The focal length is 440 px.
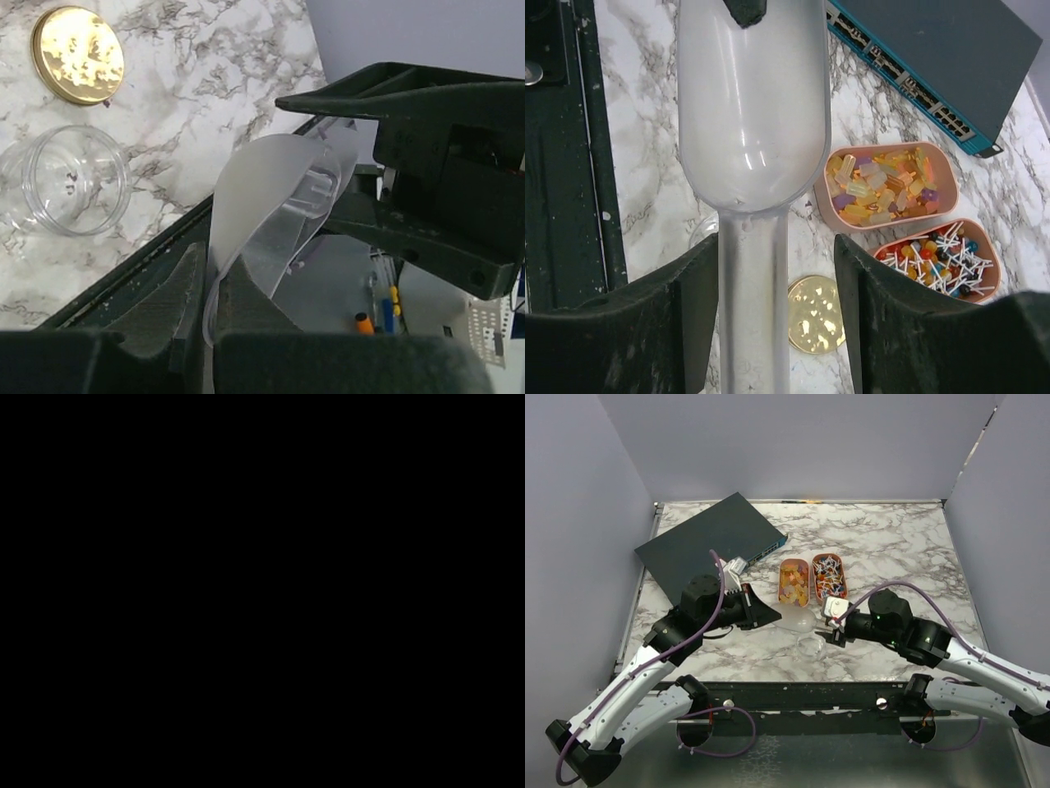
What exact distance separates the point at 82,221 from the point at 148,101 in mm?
143

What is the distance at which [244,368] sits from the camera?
3.2 centimetres

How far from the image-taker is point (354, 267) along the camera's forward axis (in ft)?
2.720

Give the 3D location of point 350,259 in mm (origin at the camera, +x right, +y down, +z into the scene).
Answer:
(158, 114, 812)

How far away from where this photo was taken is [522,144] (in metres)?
0.212

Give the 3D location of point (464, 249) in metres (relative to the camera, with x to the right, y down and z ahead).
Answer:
(0.097, 0.026, 0.218)

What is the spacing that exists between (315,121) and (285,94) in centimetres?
9.4

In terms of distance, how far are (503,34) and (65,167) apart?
619 mm

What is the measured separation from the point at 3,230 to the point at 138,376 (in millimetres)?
333

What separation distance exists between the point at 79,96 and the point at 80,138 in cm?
3.6

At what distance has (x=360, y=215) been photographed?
24.0 centimetres

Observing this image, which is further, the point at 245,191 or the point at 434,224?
the point at 434,224

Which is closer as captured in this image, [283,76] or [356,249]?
[283,76]

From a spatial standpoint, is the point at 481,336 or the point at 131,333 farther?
the point at 481,336

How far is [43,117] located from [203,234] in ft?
0.714

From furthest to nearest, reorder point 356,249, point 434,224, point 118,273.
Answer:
point 356,249, point 118,273, point 434,224

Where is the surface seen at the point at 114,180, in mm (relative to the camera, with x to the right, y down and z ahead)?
(-139, -16, 408)

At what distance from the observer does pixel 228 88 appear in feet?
1.820

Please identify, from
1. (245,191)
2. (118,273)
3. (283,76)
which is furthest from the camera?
(283,76)

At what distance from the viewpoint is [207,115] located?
20.40 inches

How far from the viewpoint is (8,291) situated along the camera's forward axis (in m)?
0.323

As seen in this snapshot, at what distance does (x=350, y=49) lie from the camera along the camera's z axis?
762 millimetres

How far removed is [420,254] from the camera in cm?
22.9
